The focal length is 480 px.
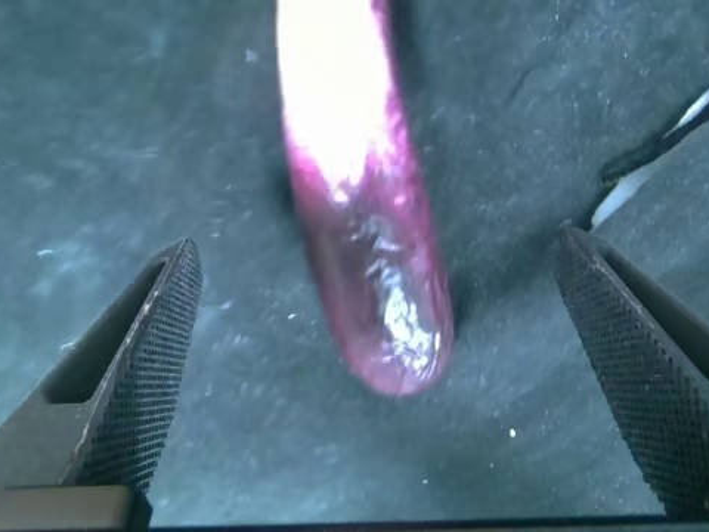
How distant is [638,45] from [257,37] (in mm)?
116

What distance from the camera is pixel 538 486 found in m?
0.26

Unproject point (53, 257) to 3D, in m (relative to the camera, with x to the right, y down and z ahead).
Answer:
(-0.109, -0.003, 0.169)

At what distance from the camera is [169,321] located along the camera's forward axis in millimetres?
96

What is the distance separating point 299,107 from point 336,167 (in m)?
0.02

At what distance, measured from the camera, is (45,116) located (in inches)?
5.65

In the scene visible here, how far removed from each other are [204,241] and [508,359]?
0.14 m

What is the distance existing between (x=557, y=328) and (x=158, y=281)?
0.17 m

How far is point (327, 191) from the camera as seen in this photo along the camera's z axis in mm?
128

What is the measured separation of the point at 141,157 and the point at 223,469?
157mm

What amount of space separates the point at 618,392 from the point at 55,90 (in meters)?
0.17

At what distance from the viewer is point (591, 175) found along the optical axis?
0.554 feet

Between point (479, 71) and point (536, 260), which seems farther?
point (536, 260)

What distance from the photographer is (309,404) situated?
0.21 metres

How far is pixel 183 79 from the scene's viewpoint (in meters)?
0.14

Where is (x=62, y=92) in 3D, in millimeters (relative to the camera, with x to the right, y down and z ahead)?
(-89, -53, 141)

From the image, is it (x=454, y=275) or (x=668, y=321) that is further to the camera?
(x=454, y=275)

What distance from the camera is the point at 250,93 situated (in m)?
0.14

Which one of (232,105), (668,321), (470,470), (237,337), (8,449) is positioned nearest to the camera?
(8,449)

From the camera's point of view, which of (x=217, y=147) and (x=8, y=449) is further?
(x=217, y=147)

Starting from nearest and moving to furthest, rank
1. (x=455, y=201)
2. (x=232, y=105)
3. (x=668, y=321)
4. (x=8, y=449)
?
(x=8, y=449) < (x=668, y=321) < (x=232, y=105) < (x=455, y=201)

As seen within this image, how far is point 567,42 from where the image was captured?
14.5cm

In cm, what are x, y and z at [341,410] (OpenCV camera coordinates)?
(-0.6, 6.6, 21.8)
